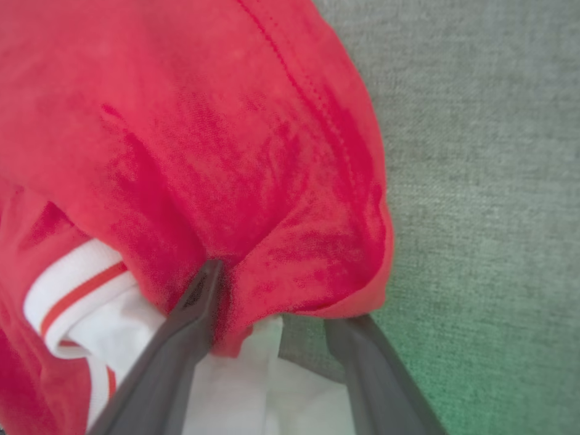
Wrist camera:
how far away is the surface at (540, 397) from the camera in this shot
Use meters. Close to 0.084 m.
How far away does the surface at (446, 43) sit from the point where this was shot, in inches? Roughly 3.5 in from the viewpoint.
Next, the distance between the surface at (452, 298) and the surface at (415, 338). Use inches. ~0.6 in
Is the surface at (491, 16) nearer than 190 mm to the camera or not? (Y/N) Y
